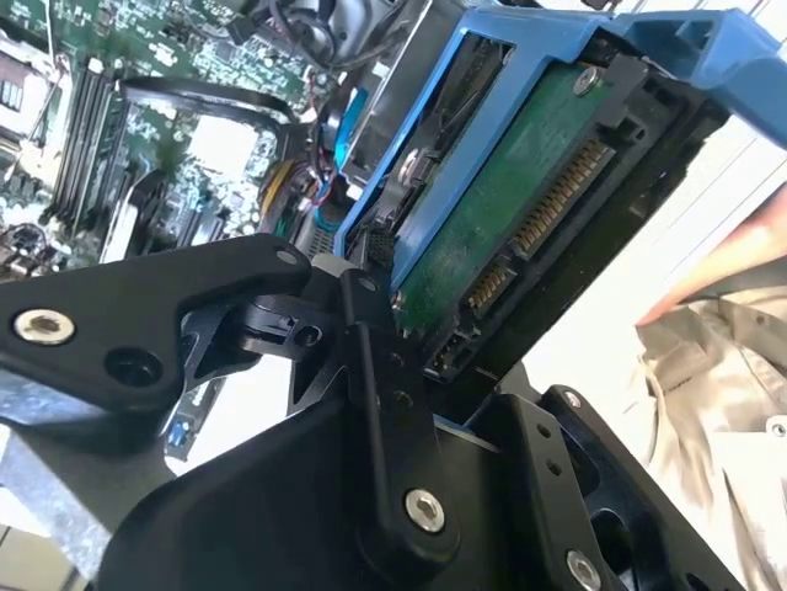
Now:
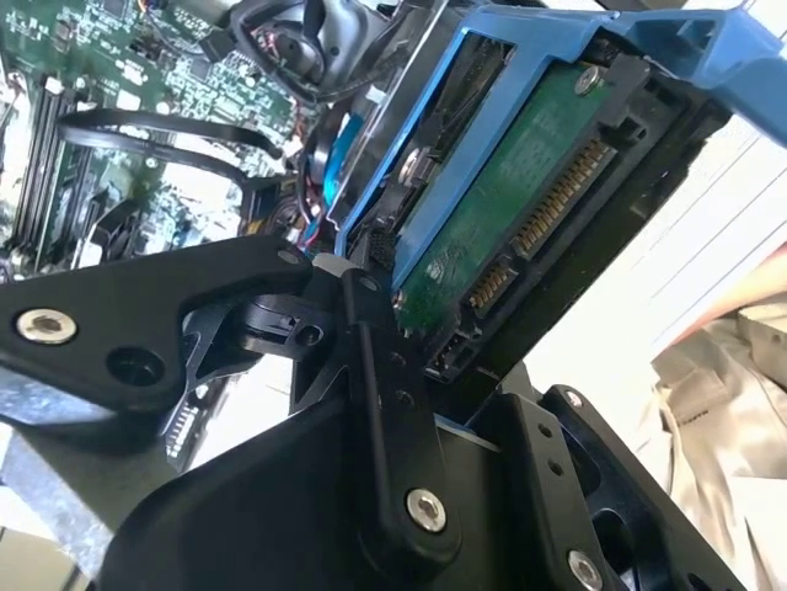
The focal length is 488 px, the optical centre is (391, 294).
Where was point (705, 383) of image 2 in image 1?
[689, 355]
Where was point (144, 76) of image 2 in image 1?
[174, 58]
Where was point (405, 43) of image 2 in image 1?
[406, 23]
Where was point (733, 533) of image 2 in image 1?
[711, 482]
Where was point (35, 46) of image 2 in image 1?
[78, 31]
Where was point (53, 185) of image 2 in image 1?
[91, 156]
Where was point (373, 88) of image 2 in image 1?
[378, 63]
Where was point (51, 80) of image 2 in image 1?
[93, 60]
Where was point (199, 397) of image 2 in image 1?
hidden
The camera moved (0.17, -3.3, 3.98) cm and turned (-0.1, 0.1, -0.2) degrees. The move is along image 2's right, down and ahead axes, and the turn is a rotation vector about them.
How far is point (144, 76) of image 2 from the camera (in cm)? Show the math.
Same point in image 1: (174, 58)
Lens distortion: small
Without the rotation = (174, 58) rotated by (0.1, -0.1, 0.2) degrees = (174, 56)
Disparity in x = 174 - 144 = 30 px
Pixels from centre = 174 - 391 = -217 px
Depth = (focal length * move right - pixels from centre * move ahead) / disparity = (488 * 0.17 - (-217) * 3.98) / 30 = (82.96 - (-863.66)) / 30 = 946.62 / 30 = 31.6 cm
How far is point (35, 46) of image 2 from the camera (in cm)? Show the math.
Same point in image 1: (78, 31)
Lens distortion: small
Without the rotation = (78, 31) rotated by (0.1, -0.1, 0.2) degrees = (77, 29)
Disparity in x = 77 - 35 = 42 px
Pixels from centre = 77 - 391 = -314 px
Depth = (focal length * move right - pixels from centre * move ahead) / disparity = (488 * 0.17 - (-314) * 3.98) / 42 = (82.96 - (-1249.72)) / 42 = 1332.68 / 42 = 31.7 cm
